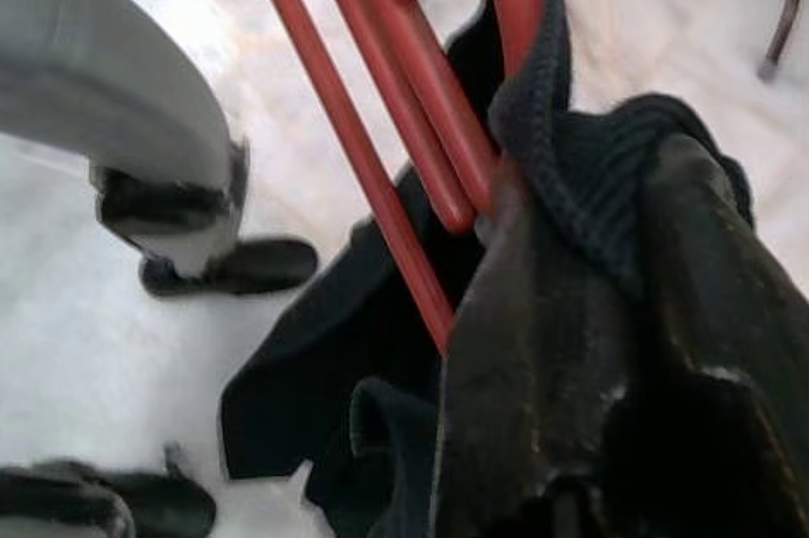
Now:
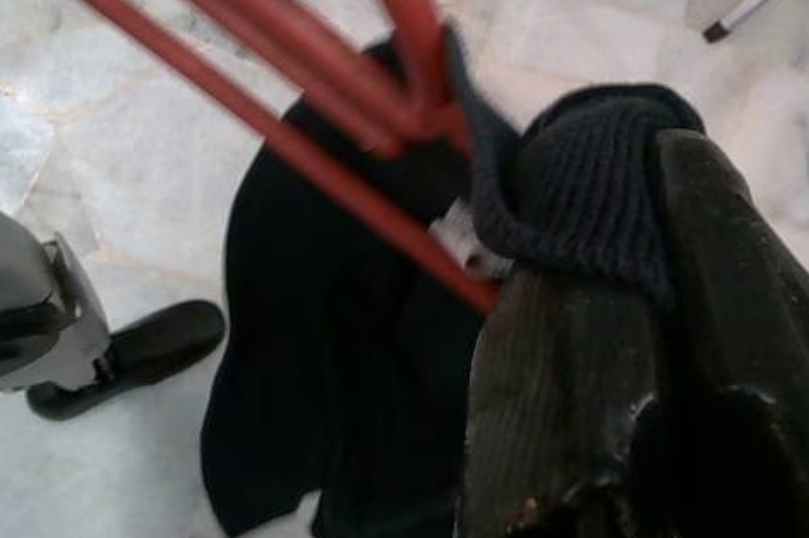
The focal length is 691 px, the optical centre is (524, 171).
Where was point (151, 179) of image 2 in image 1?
[300, 122]
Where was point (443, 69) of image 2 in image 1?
moved
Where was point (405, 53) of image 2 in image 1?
moved
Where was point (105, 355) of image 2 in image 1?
[221, 257]
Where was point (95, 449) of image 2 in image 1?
[173, 334]
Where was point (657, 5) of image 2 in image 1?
[795, 127]
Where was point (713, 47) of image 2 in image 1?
out of view
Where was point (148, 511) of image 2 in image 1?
[196, 405]
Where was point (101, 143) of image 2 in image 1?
[272, 78]
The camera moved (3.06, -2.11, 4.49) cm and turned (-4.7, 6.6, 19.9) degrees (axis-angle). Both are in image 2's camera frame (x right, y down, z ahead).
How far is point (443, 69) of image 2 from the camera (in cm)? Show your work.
Match in image 1: it moved, so can't triangulate
Depth ~ 11.5 cm
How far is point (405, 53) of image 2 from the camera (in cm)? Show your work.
Match in image 1: it moved, so can't triangulate
Depth ~ 11.7 cm
